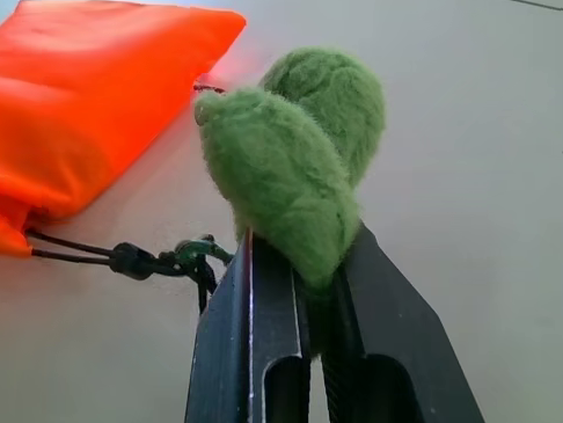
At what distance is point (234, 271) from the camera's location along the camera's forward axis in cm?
6.9

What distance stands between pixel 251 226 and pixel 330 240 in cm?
1.3

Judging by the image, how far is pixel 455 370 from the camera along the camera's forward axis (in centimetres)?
6.2

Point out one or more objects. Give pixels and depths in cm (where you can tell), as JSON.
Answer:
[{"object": "black cord", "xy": [143, 261]}, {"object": "fuzzy green ball", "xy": [293, 162], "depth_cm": 7.0}]

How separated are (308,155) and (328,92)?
0.060ft

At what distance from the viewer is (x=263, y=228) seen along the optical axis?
2.77 inches

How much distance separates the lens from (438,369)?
0.06 metres

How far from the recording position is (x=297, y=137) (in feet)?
0.23

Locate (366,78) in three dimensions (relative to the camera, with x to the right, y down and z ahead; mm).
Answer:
(16, -25, 87)

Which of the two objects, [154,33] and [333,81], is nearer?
[333,81]

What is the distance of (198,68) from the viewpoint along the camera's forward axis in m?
0.24

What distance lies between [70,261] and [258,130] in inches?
5.76

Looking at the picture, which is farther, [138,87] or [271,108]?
[138,87]

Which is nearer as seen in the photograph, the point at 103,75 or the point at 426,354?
the point at 426,354

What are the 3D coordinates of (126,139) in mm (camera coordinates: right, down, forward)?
(-71, -33, 207)

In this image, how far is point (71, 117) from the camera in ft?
0.64

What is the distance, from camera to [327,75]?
8.5cm

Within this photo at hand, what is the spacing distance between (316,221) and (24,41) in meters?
0.23
